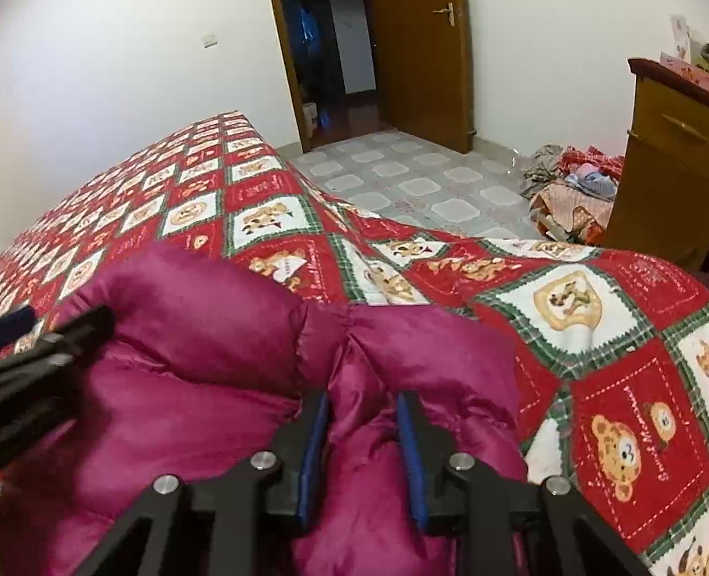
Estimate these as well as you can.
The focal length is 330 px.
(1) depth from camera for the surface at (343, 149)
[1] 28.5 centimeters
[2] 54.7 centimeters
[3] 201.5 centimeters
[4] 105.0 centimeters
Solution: 3
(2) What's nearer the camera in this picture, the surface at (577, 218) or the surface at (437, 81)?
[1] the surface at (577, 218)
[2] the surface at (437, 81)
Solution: 1
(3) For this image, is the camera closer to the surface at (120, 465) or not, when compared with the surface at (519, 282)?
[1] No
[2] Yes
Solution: 2
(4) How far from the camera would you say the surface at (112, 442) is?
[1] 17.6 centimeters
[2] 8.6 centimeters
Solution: 2
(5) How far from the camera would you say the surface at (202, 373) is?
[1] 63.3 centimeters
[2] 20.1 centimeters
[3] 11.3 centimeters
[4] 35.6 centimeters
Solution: 3
